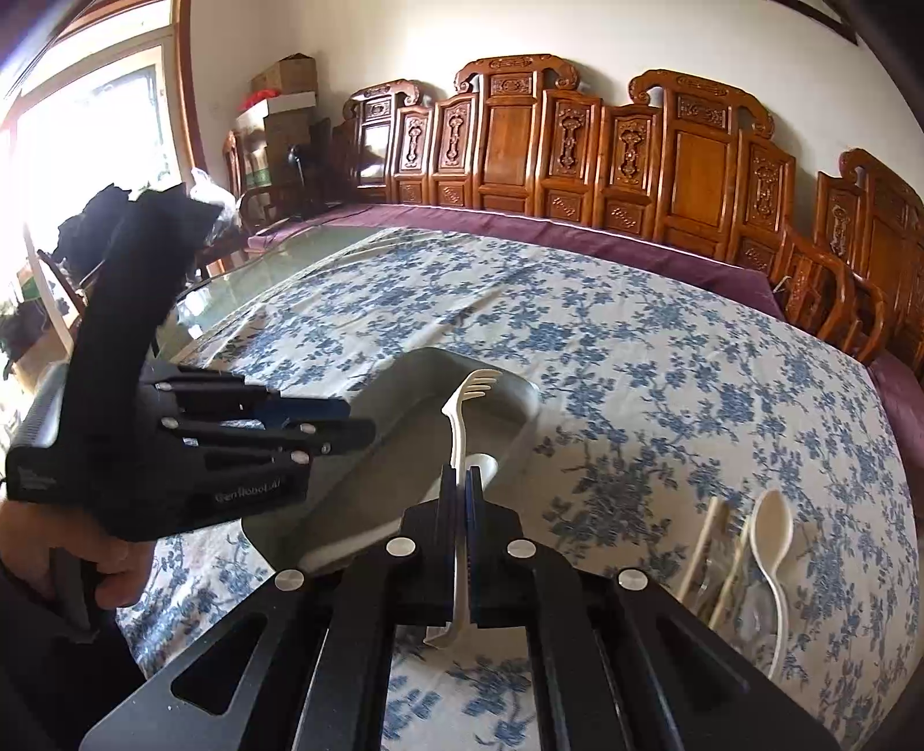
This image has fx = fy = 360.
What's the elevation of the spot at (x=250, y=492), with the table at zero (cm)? It's 14.3 cm up.
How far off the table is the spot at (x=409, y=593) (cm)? It's 14.9 cm up.
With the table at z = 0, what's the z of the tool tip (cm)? The tips are 11.3 cm up.
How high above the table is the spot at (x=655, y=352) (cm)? Its height is 0.0 cm.
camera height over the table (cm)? The camera is at 22.7 cm.
